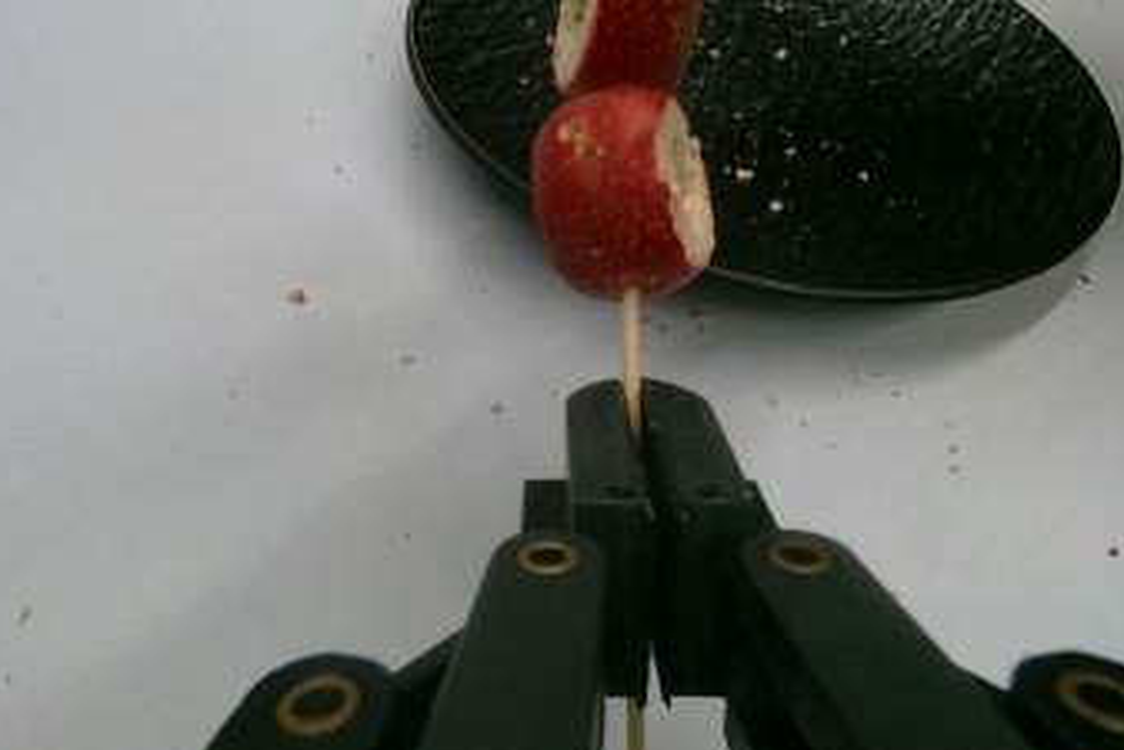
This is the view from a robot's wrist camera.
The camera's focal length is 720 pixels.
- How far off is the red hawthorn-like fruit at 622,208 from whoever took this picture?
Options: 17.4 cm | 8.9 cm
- 8.9 cm
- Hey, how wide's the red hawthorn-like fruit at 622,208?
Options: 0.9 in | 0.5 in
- 0.9 in
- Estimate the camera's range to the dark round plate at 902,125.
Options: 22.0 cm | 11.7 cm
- 22.0 cm
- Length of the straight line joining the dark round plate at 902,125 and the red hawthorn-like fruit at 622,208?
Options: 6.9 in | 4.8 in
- 6.9 in
